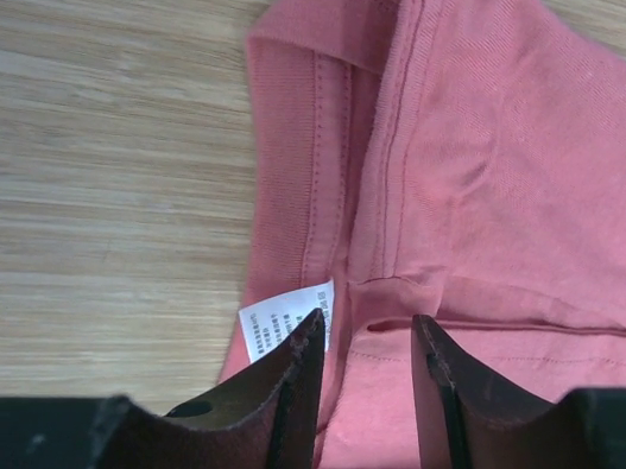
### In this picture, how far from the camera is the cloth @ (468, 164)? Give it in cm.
About 15.0 centimetres

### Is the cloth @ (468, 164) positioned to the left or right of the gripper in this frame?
Right

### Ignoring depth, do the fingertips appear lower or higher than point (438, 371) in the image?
Higher

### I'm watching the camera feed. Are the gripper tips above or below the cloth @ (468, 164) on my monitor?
Below

